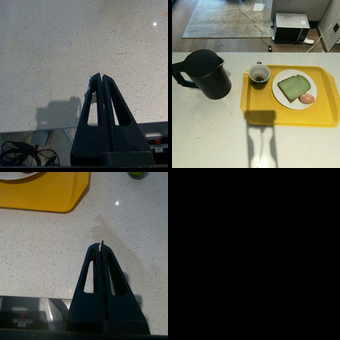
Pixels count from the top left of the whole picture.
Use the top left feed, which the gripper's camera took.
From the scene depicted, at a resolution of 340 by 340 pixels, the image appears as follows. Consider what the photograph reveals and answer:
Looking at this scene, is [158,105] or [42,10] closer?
[158,105]

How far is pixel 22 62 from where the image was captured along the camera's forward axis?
1.136 feet

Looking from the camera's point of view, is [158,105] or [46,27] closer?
[158,105]

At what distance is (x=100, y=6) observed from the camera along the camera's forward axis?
373mm

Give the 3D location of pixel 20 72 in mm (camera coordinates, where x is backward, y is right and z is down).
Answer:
(-341, -143, -27)

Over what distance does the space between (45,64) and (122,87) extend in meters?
0.178

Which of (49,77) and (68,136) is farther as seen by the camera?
(68,136)

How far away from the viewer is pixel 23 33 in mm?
368

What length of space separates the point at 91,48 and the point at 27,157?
1.097 m

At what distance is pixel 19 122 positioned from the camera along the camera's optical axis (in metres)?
0.312

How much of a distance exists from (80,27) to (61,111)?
0.202 metres

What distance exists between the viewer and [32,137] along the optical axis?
1147mm

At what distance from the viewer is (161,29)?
1.133 ft

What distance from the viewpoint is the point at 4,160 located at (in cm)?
112.5

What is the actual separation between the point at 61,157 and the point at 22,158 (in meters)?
0.289

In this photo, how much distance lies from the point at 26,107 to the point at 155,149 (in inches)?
31.54

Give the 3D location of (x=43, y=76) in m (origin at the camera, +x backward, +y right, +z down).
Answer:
(-0.334, -0.090, -0.016)

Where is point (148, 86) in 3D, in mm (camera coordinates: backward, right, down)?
(-312, 135, 5)

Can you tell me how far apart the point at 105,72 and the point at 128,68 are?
50 mm

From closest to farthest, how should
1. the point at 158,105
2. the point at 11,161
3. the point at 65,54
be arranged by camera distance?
the point at 158,105 < the point at 65,54 < the point at 11,161

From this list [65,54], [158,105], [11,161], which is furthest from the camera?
[11,161]

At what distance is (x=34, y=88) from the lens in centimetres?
32.8

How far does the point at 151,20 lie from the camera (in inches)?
13.92
